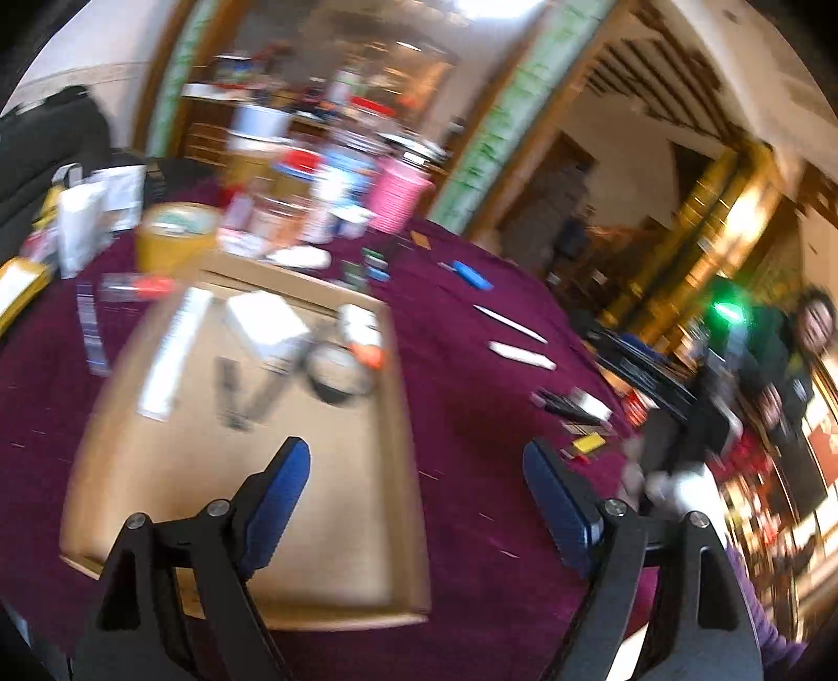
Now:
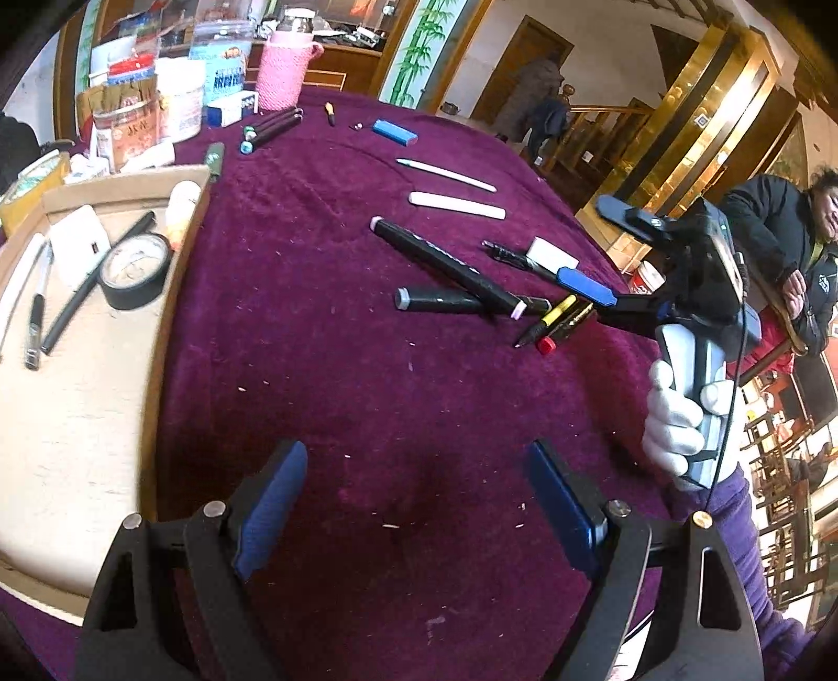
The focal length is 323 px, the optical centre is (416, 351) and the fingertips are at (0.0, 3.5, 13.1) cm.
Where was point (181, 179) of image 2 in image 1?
[352, 302]
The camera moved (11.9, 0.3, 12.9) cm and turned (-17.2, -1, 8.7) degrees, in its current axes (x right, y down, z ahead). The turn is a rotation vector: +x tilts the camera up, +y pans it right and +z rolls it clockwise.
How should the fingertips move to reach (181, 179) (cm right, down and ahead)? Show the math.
Same point in image 1: (352, 302)
Lens distortion: too large to triangulate
Depth: about 18.3 cm
Right of the camera: about -19.3 cm
Down from the camera: about -14.2 cm
From the fingertips = (right, down, depth) - fingertips = (-19.3, -14.2, 18.3) - (0.0, 3.5, 13.1) = (-19.3, -17.7, 5.2) cm
Between the fingers? no
